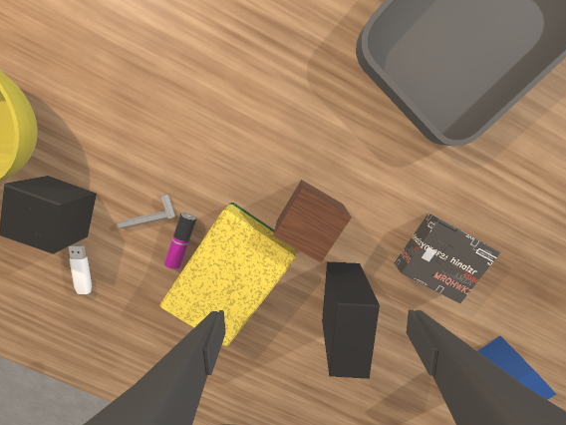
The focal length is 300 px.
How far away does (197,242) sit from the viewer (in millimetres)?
277

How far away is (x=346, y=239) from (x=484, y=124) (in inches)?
5.37

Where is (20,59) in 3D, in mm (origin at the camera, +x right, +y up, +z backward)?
(-208, 121, -243)

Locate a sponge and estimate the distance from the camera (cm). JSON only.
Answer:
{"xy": [229, 271], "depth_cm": 25.0}

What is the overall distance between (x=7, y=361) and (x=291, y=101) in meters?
1.44

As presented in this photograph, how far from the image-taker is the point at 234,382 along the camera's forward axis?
1.036 ft

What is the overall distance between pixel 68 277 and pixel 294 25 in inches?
11.88

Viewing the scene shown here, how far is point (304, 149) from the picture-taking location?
25.1 cm

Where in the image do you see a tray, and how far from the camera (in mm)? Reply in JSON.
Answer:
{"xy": [473, 45], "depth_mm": 224}

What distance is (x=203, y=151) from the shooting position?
0.838ft

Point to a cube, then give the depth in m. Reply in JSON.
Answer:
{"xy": [311, 221], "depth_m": 0.223}

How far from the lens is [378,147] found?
0.814 feet

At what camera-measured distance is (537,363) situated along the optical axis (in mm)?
294

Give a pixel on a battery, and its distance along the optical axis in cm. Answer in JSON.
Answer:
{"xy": [180, 240], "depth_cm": 26.2}

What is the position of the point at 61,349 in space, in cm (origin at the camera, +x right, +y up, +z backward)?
(-23.0, -14.2, -31.4)

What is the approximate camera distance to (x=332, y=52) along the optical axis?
0.760 ft

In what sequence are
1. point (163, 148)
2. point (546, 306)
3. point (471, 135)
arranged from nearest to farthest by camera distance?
1. point (471, 135)
2. point (163, 148)
3. point (546, 306)

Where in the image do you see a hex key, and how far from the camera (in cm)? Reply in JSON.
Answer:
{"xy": [150, 216], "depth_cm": 26.6}

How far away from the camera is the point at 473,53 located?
225 mm

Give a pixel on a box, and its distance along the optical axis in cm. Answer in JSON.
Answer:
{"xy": [349, 320], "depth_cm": 21.1}

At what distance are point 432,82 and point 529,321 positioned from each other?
0.24m

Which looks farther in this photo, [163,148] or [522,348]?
[522,348]

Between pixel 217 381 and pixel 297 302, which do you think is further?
pixel 217 381
